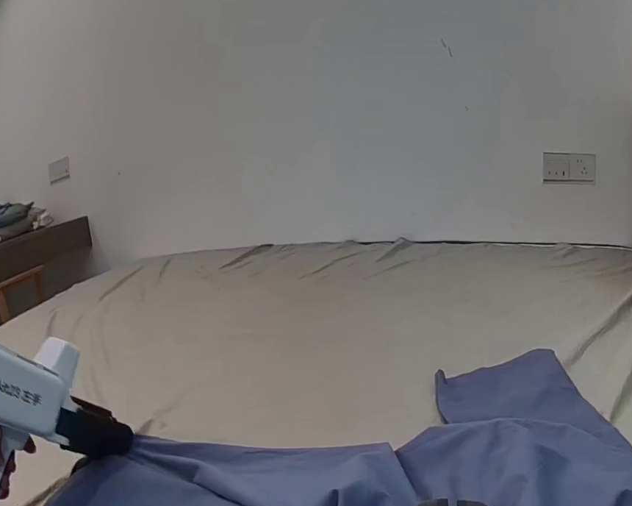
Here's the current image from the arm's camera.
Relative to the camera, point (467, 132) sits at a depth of 126.0 cm.
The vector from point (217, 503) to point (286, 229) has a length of 127.2 cm.
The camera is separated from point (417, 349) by 58.0 cm.
